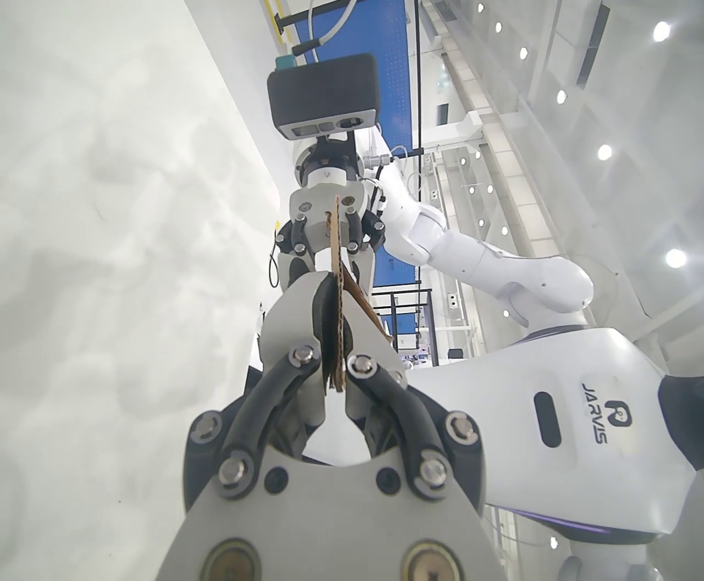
The surface at [133, 39] closer than the surface at [507, 121]? Answer yes or no.
Answer:
Yes
Find the depth of the surface at [195, 242]. Report lengths in cm.
Answer:
34.8 cm
From where this photo was taken, how far away is the surface at [308, 319]? Report lengths in cm.
Answer:
10.3 cm
Report the depth value at the surface at [306, 365]. Report lengths in cm.
Answer:
8.6 cm
Range to the surface at [535, 447]? Report lengths in cm.
Answer:
33.2 cm
Give the depth of the surface at [258, 453] relative to the camera. Report lengths in cm.
Answer:
6.2 cm
In three-dimensional space, how far apart are the surface at [535, 447] and the surface at [258, 453]? Report lengths in cm.
Answer:
42.4 cm
Now find how far the surface at [308, 319] is from the surface at [306, 365]. Report lengths in cm.
Answer:
2.2 cm
